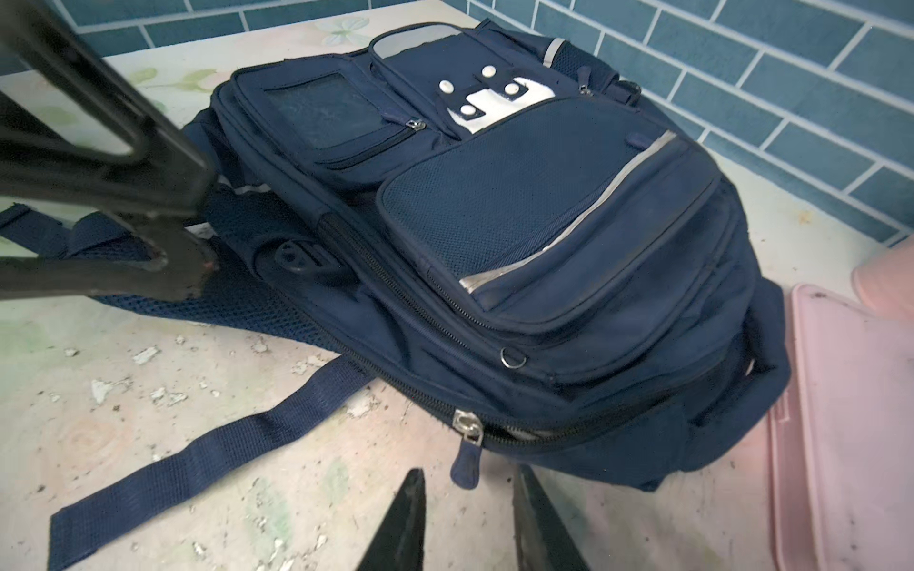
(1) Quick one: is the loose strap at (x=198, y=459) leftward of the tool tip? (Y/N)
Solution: Y
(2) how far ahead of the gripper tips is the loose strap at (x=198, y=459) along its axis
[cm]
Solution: 5.4
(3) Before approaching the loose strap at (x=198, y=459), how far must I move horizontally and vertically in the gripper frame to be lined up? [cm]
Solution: 13.8 to the left; 5.8 down
